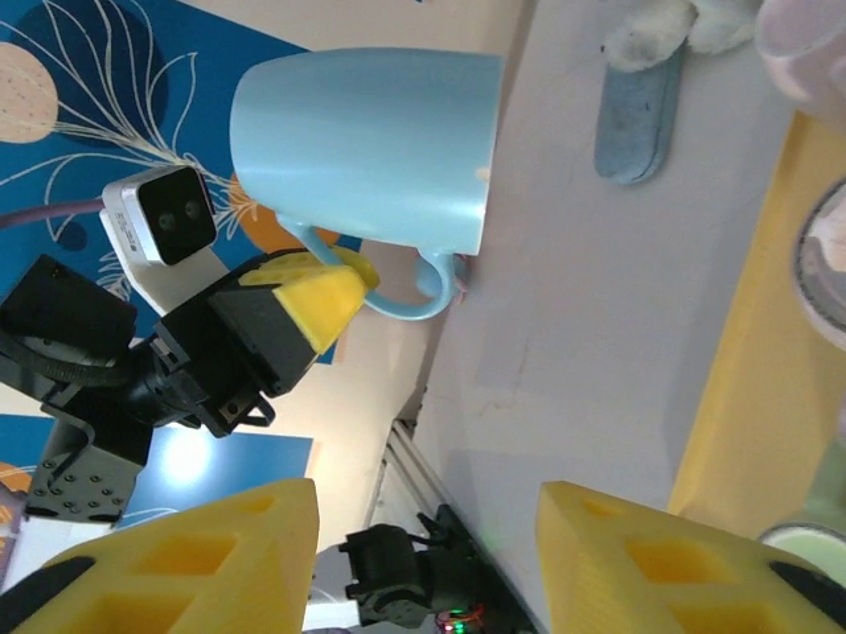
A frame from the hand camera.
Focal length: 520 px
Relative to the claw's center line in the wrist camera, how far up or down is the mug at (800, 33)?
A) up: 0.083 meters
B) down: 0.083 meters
A)
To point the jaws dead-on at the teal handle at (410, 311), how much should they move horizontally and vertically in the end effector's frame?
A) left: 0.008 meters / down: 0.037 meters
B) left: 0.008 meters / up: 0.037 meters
A)
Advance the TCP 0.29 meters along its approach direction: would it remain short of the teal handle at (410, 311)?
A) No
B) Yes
A)
